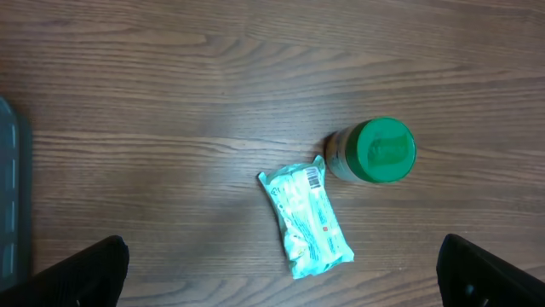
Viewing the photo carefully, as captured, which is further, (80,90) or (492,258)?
(80,90)

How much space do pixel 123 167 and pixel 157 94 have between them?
90 mm

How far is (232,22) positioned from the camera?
13.23 inches

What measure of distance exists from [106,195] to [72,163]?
0.05 meters

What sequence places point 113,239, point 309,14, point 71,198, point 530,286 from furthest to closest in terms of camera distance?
point 309,14 → point 71,198 → point 113,239 → point 530,286

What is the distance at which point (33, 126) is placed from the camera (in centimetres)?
28.9

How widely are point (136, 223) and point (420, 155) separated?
364mm

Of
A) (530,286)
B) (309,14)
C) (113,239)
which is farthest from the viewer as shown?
(309,14)

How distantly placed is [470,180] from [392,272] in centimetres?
17.2

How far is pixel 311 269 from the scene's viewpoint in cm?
30.7

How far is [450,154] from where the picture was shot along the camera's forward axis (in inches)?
15.05

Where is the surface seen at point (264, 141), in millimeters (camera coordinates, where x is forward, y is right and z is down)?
(334, -11, -15)

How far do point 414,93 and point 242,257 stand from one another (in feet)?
1.02

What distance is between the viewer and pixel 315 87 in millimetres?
351

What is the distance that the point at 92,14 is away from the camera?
1.007 ft

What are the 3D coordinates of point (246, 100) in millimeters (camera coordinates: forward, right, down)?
(333, -32, -65)

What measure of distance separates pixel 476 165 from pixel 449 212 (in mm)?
80

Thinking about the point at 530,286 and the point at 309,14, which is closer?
the point at 530,286

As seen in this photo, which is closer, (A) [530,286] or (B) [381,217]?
(A) [530,286]

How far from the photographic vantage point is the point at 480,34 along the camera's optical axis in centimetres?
40.6

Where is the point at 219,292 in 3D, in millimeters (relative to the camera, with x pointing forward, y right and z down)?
(313, -62, 158)

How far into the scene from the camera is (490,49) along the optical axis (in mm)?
407

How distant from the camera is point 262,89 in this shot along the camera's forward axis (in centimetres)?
33.8
